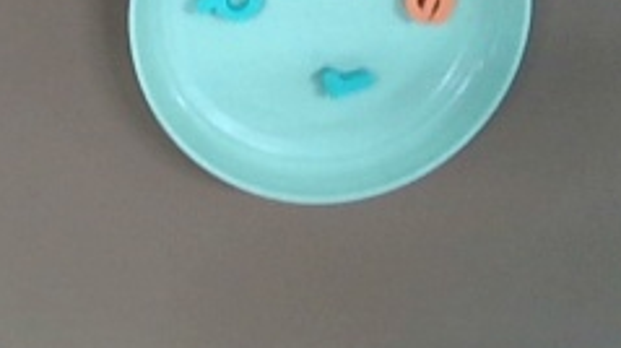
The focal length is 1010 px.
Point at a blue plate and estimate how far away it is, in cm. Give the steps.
Position in the image: (320, 76)
Edges: (131, 7), (528, 7)
Size in pixels = 528 − 131 = 397 px
True size ≈ 19.6 cm
Distance from the camera = focal length × true size ÷ size in pixels = 1010 × 19.6 ÷ 397 = 49.9 cm
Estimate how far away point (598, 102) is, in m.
0.54
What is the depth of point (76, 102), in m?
0.53
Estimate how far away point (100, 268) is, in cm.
56.2
